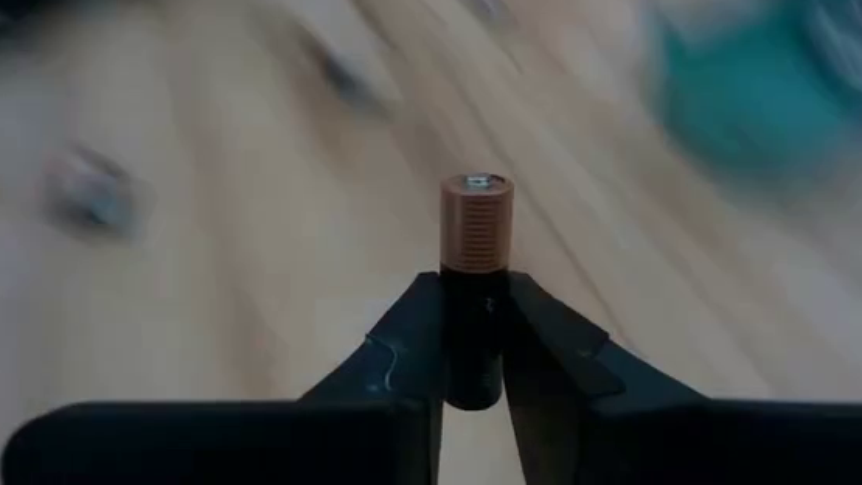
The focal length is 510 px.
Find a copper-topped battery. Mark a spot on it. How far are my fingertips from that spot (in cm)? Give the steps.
Where the fingertips would meet: at (466, 295), depth ≈ 10.9 cm
Copper-topped battery: at (476, 224), depth ≈ 9.5 cm
Forward = object depth − fingertip depth = 9.5 − 10.9 = -1.4 cm
Right of the fingertips ≈ 0.0 cm
Down from the fingertips ≈ -1.6 cm
Straight-line distance = √(forward² + right² + down²) = √((-1.4)² + 0.0² + (-1.6)²) = 2.1 cm
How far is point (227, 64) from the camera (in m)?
0.389
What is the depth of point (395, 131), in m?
0.315
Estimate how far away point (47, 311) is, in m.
0.307
